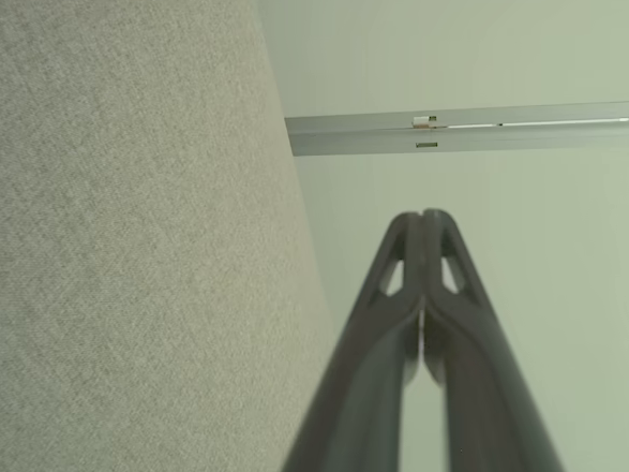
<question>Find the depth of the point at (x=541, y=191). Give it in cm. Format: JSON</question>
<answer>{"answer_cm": 81.4}</answer>
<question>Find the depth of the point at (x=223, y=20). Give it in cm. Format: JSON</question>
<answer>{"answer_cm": 33.9}</answer>
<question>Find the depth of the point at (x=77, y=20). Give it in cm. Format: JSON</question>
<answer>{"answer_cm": 21.4}</answer>
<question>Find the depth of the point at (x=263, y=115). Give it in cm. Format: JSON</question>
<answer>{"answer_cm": 40.4}</answer>
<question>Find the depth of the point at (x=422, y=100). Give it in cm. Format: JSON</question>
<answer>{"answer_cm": 76.8}</answer>
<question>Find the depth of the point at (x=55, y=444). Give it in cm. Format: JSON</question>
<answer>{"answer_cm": 22.0}</answer>
